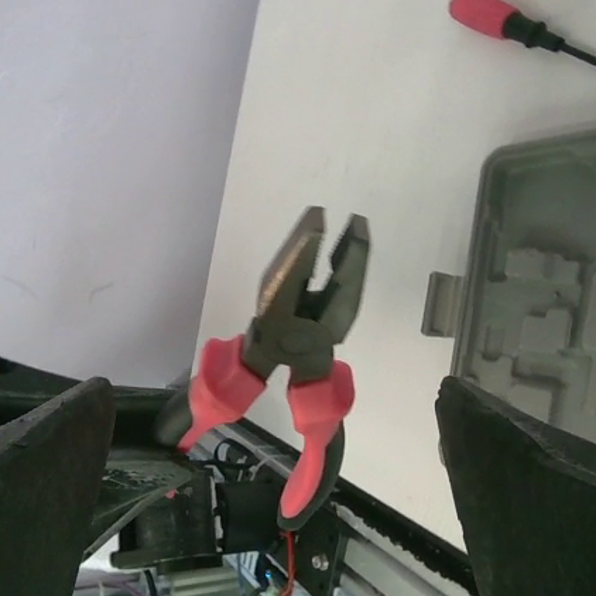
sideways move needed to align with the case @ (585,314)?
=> 16.4 cm to the right.
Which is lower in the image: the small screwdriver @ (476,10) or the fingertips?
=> The fingertips.
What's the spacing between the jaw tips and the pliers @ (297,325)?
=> 1.9 cm.
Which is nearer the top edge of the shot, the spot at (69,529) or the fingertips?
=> The fingertips.
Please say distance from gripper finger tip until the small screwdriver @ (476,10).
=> 34.5 cm.
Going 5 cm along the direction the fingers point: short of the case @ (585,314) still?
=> Yes.
